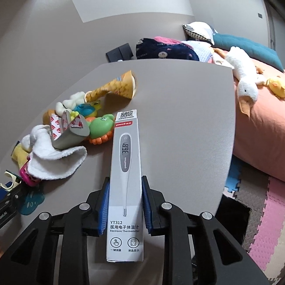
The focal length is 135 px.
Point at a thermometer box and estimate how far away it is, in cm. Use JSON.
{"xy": [126, 175], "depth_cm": 10.8}
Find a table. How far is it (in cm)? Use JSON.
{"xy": [181, 114], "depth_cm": 17.9}
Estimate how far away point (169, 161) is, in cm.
14.2
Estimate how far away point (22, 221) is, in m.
0.14
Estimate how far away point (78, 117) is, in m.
0.17
